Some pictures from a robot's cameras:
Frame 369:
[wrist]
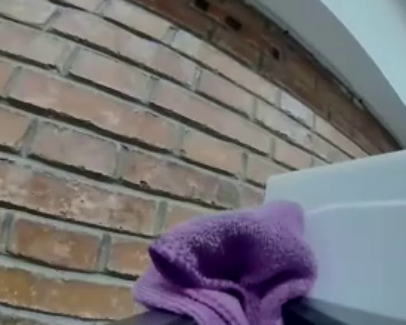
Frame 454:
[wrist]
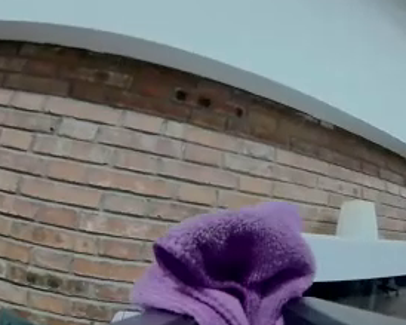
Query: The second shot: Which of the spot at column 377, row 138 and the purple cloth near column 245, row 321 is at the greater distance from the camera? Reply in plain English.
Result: Looks like the spot at column 377, row 138.
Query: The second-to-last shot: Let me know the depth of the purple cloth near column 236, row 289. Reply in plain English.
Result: I'd estimate 8.2 centimetres.
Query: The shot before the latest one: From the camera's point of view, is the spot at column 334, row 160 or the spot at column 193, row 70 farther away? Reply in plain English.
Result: Looks like the spot at column 334, row 160.
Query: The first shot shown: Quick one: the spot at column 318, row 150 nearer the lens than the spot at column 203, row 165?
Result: No.
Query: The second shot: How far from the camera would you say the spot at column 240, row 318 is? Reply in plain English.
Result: Close to 8.5 centimetres.
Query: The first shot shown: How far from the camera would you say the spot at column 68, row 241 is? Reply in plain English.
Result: Approximately 25.0 centimetres.
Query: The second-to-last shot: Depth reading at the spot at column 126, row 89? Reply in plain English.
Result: The camera is 32.1 centimetres from the spot at column 126, row 89.
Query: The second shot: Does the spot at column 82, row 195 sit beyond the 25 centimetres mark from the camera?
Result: Yes.
